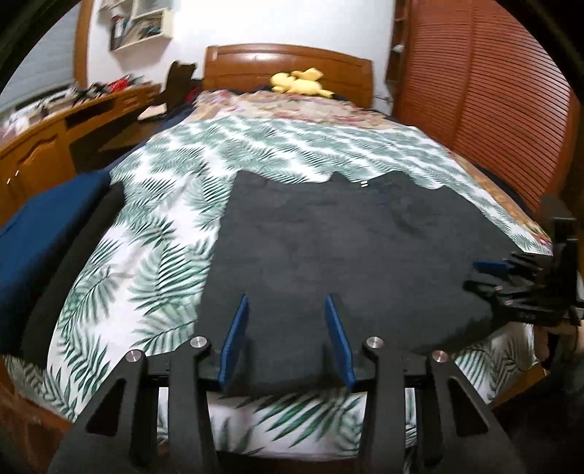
### Could you estimate how far the headboard at <288, 69> is from the camera?
about 1339 mm

### Let me know the depth of the surface at <200, 279>.
about 214 mm

### What's the depth of the bed at <164, 226> in this frame?
about 270 mm

